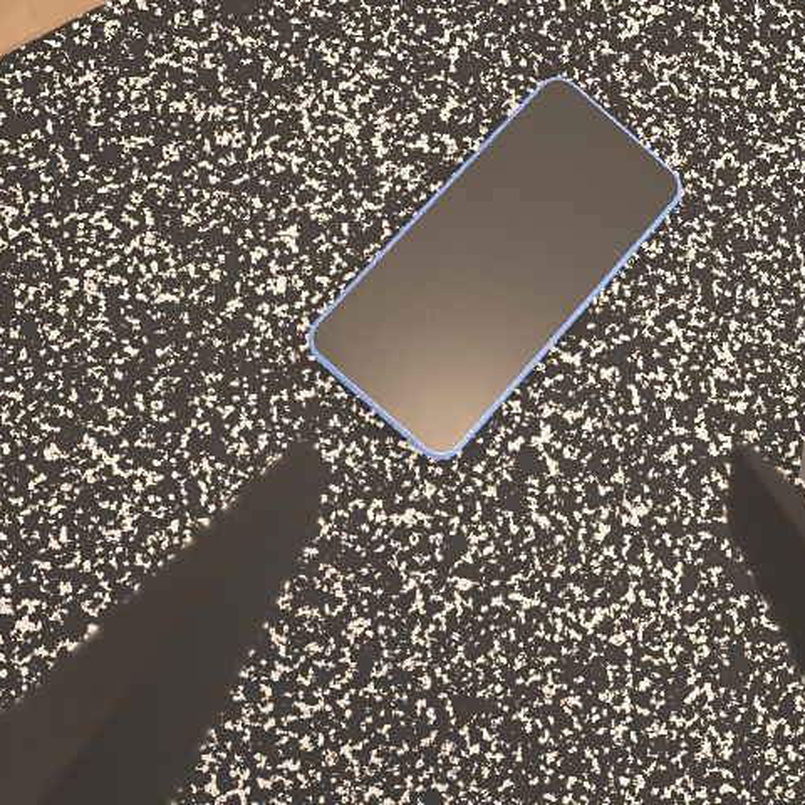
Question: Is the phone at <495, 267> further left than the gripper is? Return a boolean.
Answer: true

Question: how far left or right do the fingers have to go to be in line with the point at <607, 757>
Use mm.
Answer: 33 to the right

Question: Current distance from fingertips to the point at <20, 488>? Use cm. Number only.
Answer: 23.3

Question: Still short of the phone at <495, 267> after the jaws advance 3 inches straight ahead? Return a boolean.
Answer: true

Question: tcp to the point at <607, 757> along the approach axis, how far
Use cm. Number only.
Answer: 12.1

